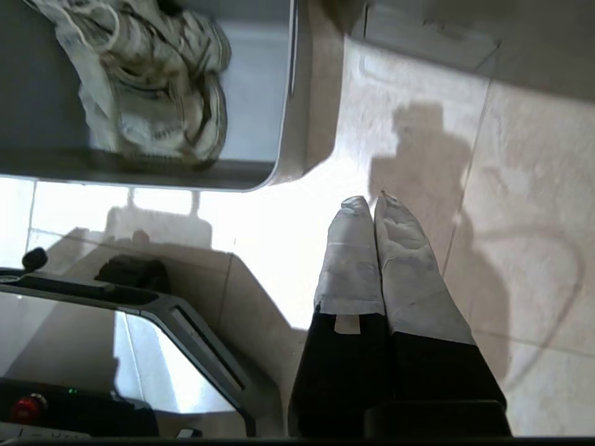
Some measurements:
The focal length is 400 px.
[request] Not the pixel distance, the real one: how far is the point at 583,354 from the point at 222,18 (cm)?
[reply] 81.3 cm
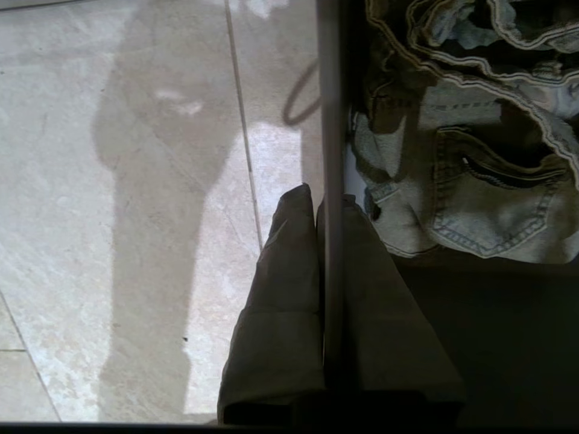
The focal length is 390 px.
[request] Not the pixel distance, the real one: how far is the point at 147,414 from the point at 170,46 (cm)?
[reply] 46.6 cm
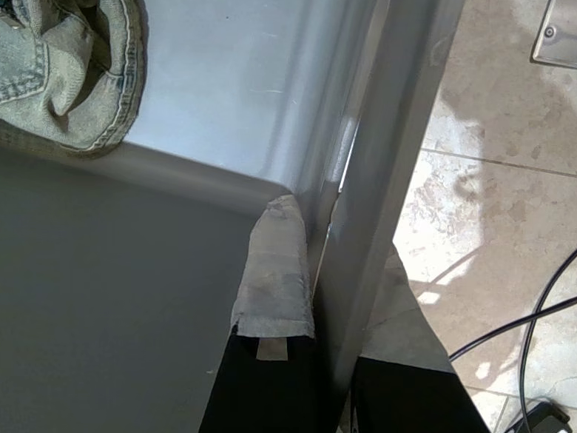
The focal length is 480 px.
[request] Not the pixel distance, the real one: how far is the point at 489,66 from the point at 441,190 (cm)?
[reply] 16.3 cm
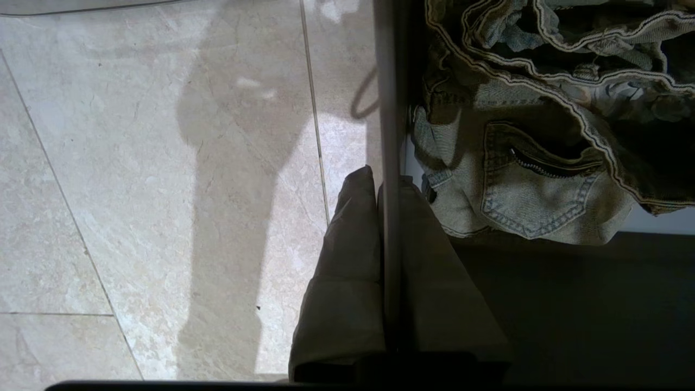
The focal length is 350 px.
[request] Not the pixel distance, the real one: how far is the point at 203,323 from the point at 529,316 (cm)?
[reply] 42.6 cm
